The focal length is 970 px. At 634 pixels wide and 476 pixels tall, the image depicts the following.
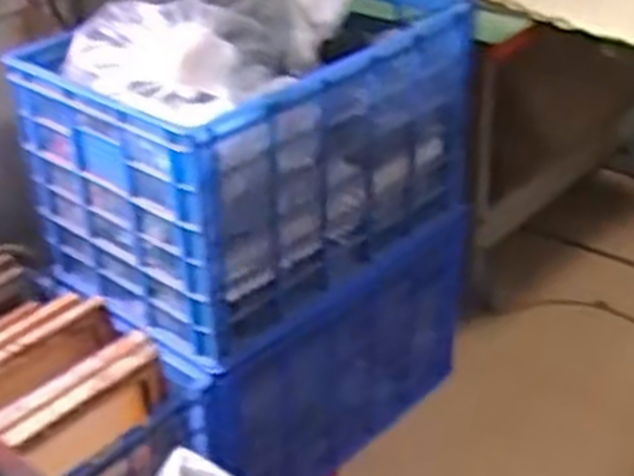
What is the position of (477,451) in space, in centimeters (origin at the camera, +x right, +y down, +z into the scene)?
(34.4, 45.7, 209.7)

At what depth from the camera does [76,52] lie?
4.838 feet

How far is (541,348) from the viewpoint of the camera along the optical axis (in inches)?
83.71

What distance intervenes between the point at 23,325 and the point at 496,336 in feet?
3.531

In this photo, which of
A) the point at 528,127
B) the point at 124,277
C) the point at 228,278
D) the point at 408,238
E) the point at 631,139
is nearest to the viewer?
the point at 228,278

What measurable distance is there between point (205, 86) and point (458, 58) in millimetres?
491

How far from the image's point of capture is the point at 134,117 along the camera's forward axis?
4.364 feet

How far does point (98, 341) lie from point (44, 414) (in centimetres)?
22.4

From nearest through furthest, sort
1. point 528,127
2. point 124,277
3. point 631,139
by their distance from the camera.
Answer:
1. point 124,277
2. point 528,127
3. point 631,139

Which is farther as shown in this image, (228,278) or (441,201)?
(441,201)

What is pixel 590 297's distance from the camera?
213.0 cm

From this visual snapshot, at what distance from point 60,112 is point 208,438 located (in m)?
0.552

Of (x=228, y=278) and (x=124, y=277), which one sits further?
(x=124, y=277)

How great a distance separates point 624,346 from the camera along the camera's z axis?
6.799 feet

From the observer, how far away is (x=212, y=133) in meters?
1.281

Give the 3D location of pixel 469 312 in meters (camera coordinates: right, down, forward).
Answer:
(0.334, 0.165, 2.163)

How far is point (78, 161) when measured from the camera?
147.3 centimetres

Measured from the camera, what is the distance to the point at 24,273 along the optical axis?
1.649m

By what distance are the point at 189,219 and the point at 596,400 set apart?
3.670 feet

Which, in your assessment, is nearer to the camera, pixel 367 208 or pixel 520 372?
pixel 367 208

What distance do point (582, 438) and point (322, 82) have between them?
3.464ft

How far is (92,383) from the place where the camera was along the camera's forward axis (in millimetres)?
1328

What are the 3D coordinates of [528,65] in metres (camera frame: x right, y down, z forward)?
(0.410, -0.334, 1.930)
